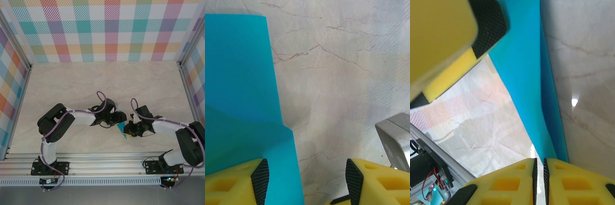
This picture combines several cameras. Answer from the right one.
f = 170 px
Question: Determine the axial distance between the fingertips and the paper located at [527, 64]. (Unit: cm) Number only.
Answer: 1.5

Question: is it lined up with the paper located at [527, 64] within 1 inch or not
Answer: No

